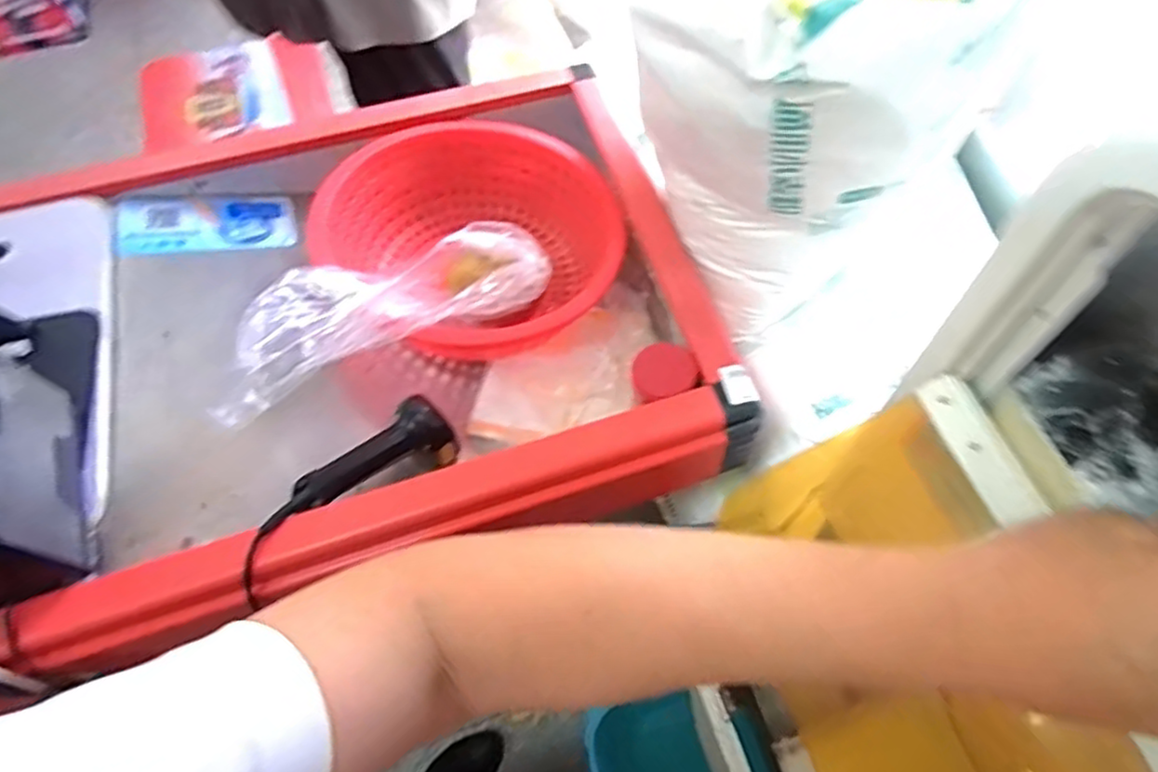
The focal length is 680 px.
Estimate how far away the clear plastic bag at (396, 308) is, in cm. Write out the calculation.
Opposite edges: (210, 409), (551, 265)
Physical span ≈ 36.4 cm
Span in pixels = √((551 - 210)² + (409 - 265)²) = 370 px
Depth = focal length × physical span / span in pixels = 680 × 36.4 / 370 = 66.9 cm
